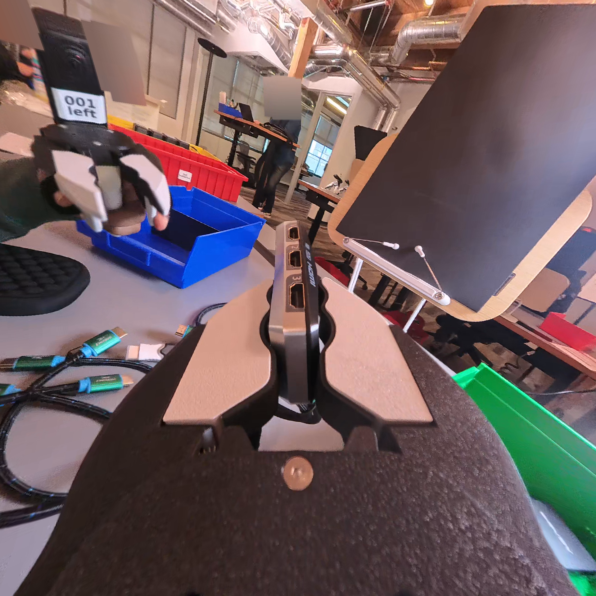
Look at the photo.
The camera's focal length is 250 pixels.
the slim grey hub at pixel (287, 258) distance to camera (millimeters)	116
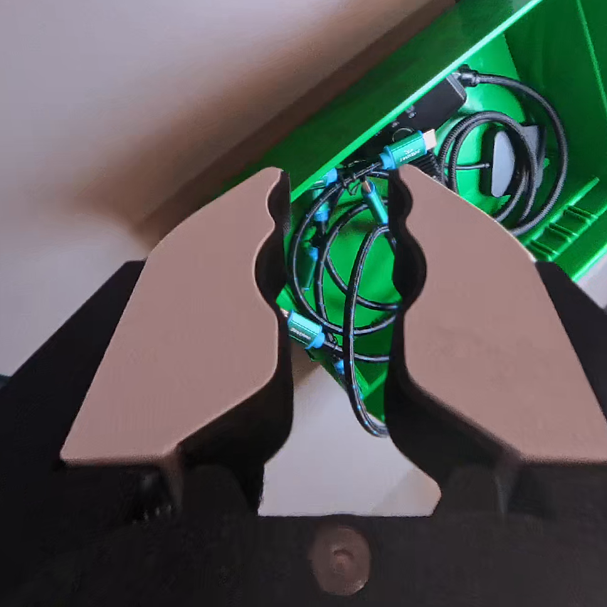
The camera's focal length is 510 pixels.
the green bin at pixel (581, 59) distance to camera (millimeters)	323
